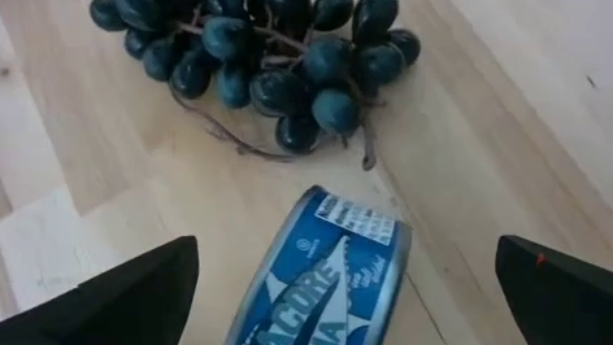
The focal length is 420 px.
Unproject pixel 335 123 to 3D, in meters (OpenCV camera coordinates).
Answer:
(0.011, -0.018, 0.153)

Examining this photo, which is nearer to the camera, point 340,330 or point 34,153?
point 340,330

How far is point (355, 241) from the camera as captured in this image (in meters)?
0.109

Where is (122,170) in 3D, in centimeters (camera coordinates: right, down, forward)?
(-8.9, -0.1, 20.3)

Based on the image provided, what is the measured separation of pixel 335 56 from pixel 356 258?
78 millimetres

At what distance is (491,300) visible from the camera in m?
0.167

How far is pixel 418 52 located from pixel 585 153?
0.081m

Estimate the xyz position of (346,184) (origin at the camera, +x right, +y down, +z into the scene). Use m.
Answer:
(0.017, 0.005, 0.185)

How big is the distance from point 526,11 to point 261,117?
0.129 meters

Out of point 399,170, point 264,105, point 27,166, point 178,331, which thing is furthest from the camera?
point 27,166

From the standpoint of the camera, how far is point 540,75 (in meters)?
0.181

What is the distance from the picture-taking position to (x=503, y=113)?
0.181 m

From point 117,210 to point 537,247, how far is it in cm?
17.6

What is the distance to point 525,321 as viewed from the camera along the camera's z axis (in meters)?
0.094

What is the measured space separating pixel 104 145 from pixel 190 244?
130 millimetres

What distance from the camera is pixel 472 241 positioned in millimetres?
172

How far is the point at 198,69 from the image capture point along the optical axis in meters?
0.182

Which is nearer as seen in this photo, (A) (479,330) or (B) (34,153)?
(A) (479,330)

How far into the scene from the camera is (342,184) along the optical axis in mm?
185

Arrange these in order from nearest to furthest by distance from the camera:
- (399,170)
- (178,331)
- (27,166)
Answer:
(178,331) < (399,170) < (27,166)

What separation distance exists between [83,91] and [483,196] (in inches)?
7.85

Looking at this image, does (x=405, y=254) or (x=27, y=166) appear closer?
(x=405, y=254)

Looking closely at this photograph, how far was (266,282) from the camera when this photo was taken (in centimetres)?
10.0
